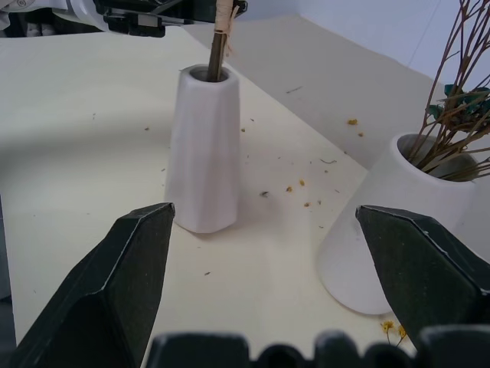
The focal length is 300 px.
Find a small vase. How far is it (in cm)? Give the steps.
Position in the image: (201, 187)
Opposite edges: (200, 232), (205, 65)
Apparent size = √((205 − 200)² + (232 − 65)²) = 167 px
Real size ≈ 15.1 cm
Distance from the camera = focal length × real size ÷ apparent size = 300 × 15.1 ÷ 167 = 27.1 cm
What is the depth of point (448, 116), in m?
0.164
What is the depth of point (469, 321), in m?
0.061
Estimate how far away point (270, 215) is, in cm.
32.9
